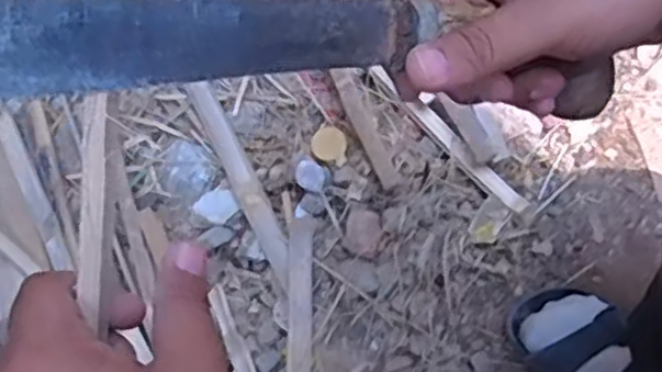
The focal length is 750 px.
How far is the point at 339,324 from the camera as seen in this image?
72.4cm

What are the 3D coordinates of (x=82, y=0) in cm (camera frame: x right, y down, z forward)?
(-8.6, -6.4, 26.4)

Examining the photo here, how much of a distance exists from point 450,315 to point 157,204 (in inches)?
13.02

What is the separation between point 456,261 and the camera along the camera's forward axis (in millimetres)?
736

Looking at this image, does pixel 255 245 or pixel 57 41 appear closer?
pixel 57 41

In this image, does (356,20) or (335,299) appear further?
(335,299)

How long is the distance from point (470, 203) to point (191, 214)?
0.290 meters

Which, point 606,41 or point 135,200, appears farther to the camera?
point 135,200

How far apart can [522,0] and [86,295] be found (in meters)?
0.202

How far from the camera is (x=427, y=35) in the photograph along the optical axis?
0.305 m

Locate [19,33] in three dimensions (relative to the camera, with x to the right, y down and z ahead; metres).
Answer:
(-0.106, -0.052, 0.258)

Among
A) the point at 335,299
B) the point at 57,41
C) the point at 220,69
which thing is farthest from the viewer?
the point at 335,299

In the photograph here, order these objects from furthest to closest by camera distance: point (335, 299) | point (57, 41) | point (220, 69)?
point (335, 299) → point (220, 69) → point (57, 41)

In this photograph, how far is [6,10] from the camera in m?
0.255

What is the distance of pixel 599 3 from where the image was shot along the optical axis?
297 millimetres

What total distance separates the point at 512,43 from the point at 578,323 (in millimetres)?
473

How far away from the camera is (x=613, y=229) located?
2.530 feet

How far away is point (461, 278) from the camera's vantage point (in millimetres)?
740

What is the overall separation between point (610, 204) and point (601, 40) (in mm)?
515

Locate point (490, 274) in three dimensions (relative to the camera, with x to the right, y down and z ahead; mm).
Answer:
(160, 89, 743)

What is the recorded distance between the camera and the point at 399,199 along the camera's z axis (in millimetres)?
764

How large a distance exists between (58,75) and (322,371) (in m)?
0.501

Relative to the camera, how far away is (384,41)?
1.029 feet
